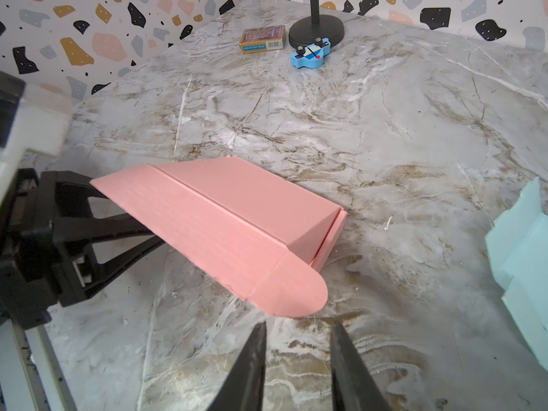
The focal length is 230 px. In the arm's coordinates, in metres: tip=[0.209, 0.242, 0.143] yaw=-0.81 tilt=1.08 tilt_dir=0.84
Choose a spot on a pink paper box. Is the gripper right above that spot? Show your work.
Pink paper box: pixel (252, 227)
Going straight down, the gripper lands at: (316, 355)
Offset right in the image ≈ -0.030 m
Offset up in the image ≈ 0.059 m
Image right, in the arm's axes = (cos(yaw), sin(yaw)) = (cos(-0.81), sin(-0.81)) = (0.689, -0.724)
Image up, in the arm's axes = (-sin(yaw), cos(yaw)) = (0.724, 0.689)
Move = offset right × image right + offset up × image up = -0.030 × (0.689, -0.724) + 0.059 × (0.724, 0.689) = (0.022, 0.062) m
Target = tip + move = (0.209, 0.242) + (0.022, 0.062) = (0.231, 0.304) m
Distance to move = √(0.022² + 0.062²) = 0.066 m
Lined up (within 0.02 m)? 0.066 ≥ 0.02, so no
